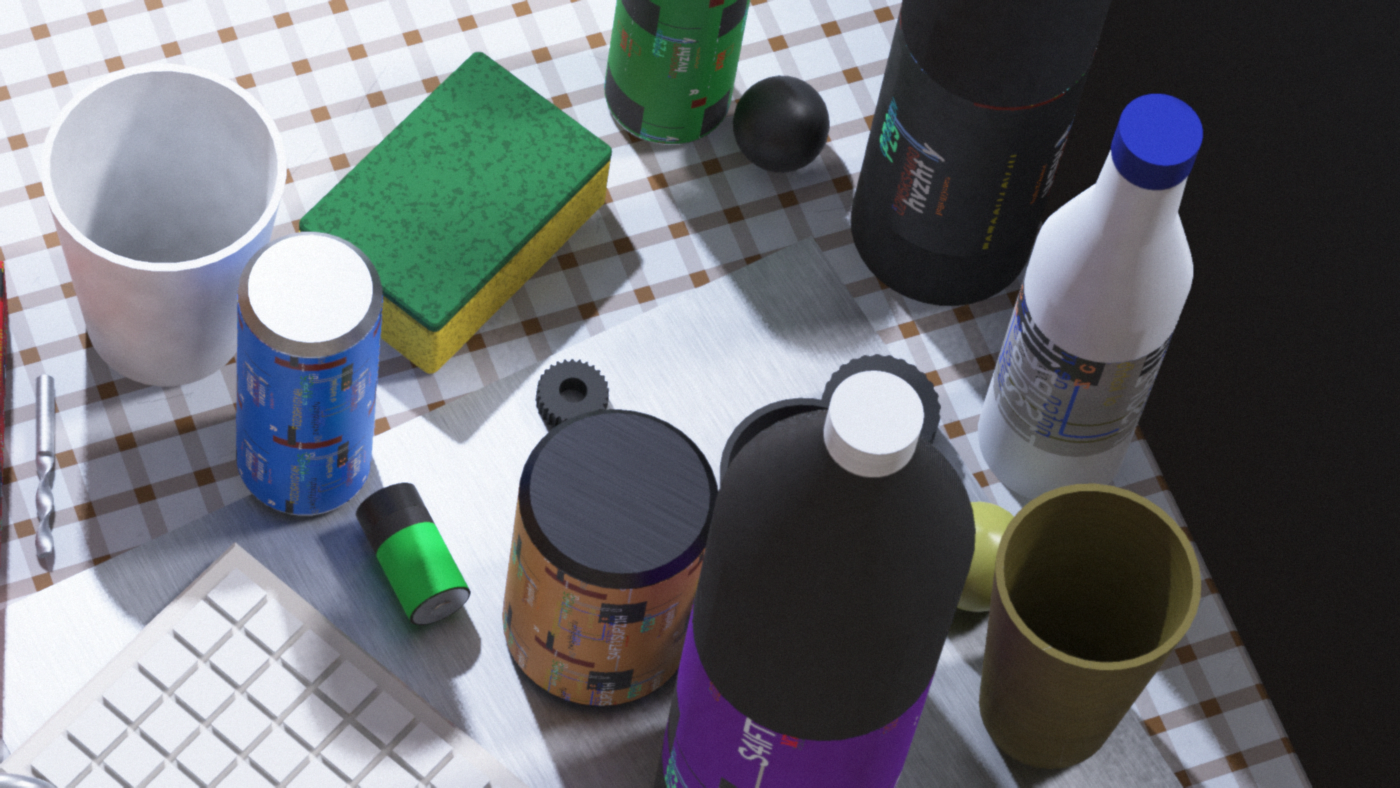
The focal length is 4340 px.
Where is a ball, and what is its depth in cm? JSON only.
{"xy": [781, 124], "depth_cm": 175.8}
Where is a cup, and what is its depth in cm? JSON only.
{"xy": [162, 203], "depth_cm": 171.6}
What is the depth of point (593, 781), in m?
1.649
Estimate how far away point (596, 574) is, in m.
1.570
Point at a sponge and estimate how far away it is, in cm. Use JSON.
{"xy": [465, 205], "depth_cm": 172.0}
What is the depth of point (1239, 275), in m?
2.268
